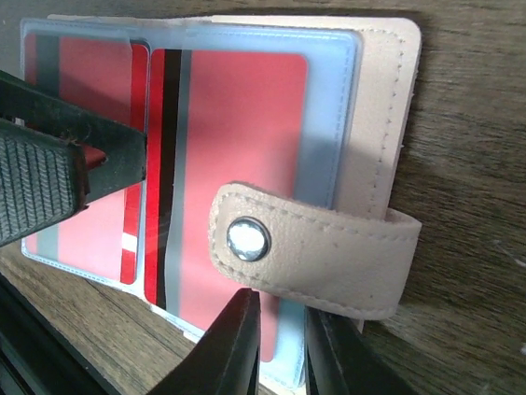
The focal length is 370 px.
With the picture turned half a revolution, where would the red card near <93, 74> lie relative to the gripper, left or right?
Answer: right
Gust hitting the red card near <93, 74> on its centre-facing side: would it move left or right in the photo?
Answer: left
